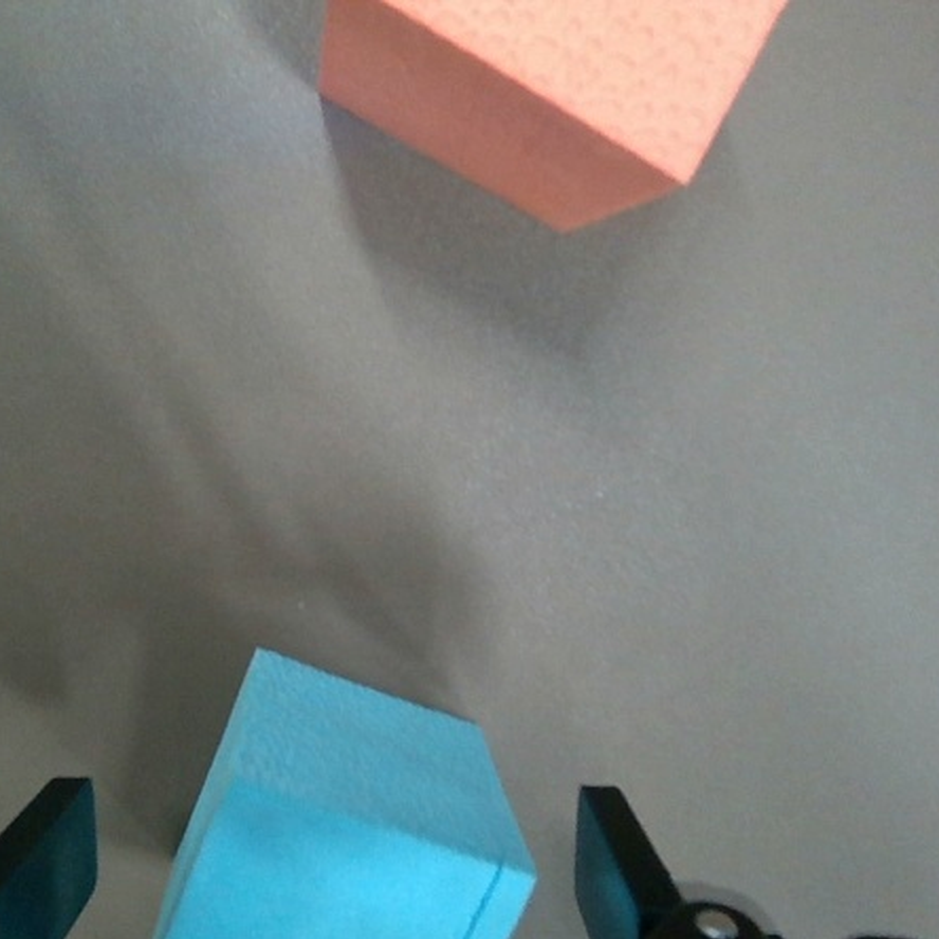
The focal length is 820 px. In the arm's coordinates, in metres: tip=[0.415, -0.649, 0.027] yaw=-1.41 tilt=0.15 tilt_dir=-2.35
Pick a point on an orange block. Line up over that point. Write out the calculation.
Orange block: at (578, 106)
Spot straight below the gripper: (338, 826)
Offset right in the image ≈ 0.037 m
Offset up in the image ≈ 0.127 m
Image right, in the arm's axes = (cos(yaw), sin(yaw)) = (cos(-1.41), sin(-1.41)) = (0.160, -0.987)
Image up, in the arm's axes = (-sin(yaw), cos(yaw)) = (0.987, 0.160)
Move = offset right * image right + offset up * image up = 0.037 * (0.160, -0.987) + 0.127 * (0.987, 0.160) = (0.131, -0.016) m
Target = tip + move = (0.415, -0.649) + (0.131, -0.016) = (0.546, -0.665) m
Length of the move = sqrt(0.131^2 + (-0.016)^2) = 0.132 m
Lined up before moving (within 0.02 m)? 0.132 >= 0.02, so no
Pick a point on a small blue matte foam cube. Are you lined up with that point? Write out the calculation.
Small blue matte foam cube: at (352, 876)
Spot straight below the gripper: (338, 826)
Offset right in the image ≈ 0.002 m
Offset up in the image ≈ 0.010 m, ignoring height (the point only appears below the landing spot because of the viewpoint)
Image right, in the arm's axes = (cos(yaw), sin(yaw)) = (cos(-1.41), sin(-1.41)) = (0.160, -0.987)
Image up, in the arm's axes = (-sin(yaw), cos(yaw)) = (0.987, 0.160)
Move = offset right * image right + offset up * image up = 0.002 * (0.160, -0.987) + 0.010 * (0.987, 0.160) = (0.010, 0.000) m
Target = tip + move = (0.415, -0.649) + (0.010, 0.000) = (0.425, -0.649) m
Length of the move = sqrt(0.010^2 + 0.000^2) = 0.010 m
Lined up (within 0.02 m)? 0.010 < 0.02, so yes
